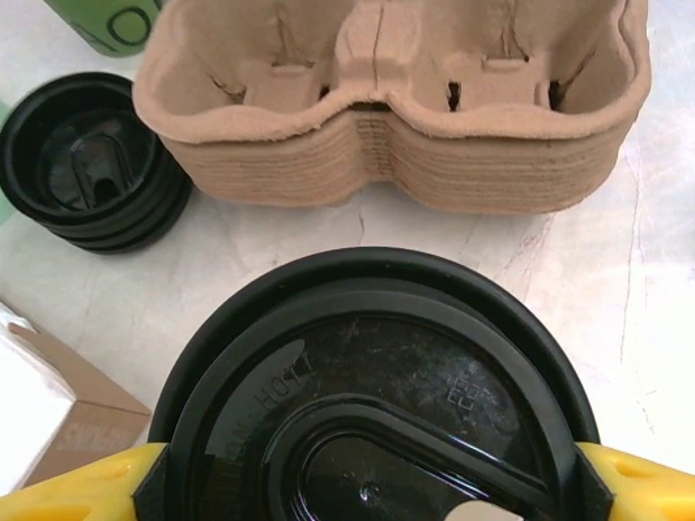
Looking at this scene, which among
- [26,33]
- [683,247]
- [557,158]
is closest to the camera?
[557,158]

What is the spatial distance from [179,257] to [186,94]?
0.10 metres

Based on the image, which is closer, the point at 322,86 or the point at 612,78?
the point at 612,78

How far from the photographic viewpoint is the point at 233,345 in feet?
0.32

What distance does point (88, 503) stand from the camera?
0.227ft

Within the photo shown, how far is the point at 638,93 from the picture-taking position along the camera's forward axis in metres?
0.18

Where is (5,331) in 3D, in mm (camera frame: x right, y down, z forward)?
(-157, 33, 239)

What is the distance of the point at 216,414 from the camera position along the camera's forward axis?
95 mm

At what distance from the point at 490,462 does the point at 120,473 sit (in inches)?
2.42

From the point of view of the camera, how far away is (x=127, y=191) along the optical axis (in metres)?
0.27

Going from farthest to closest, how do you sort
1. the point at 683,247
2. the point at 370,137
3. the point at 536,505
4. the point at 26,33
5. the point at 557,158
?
the point at 26,33
the point at 683,247
the point at 370,137
the point at 557,158
the point at 536,505

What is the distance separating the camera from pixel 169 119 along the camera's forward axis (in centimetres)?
21.8

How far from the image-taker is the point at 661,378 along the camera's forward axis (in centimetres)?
23.0

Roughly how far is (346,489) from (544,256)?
20.5 cm

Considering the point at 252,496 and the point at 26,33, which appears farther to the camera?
the point at 26,33

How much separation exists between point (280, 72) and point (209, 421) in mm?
217

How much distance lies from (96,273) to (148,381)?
0.262ft

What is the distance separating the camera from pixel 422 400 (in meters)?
0.09

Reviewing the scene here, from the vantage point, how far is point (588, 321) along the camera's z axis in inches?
9.71

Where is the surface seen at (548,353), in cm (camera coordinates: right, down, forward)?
(4.0, 1.8, 9.9)

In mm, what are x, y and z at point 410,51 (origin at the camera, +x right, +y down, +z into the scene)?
(26, -84, 210)

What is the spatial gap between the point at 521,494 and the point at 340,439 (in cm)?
3.3

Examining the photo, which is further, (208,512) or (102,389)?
(102,389)
